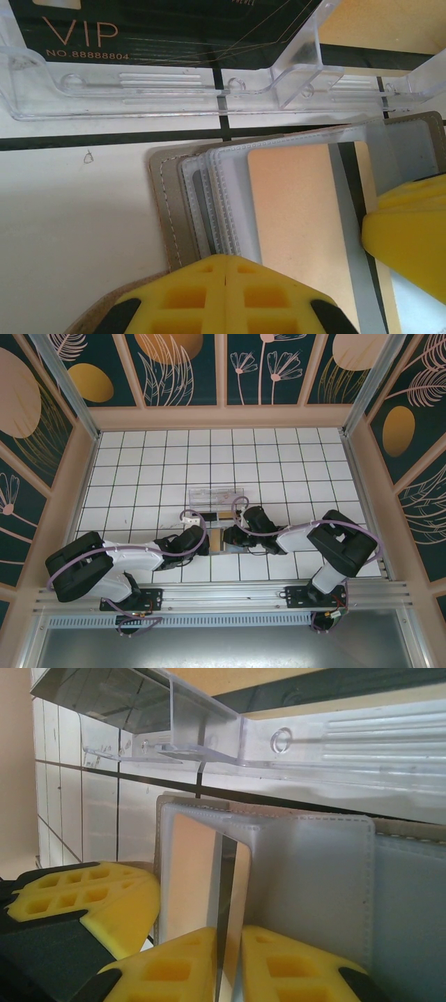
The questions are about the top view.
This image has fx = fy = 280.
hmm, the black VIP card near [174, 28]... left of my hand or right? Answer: left
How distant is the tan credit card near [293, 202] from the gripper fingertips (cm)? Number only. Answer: 3.4
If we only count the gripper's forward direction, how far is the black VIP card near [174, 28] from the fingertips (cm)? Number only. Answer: 3.0
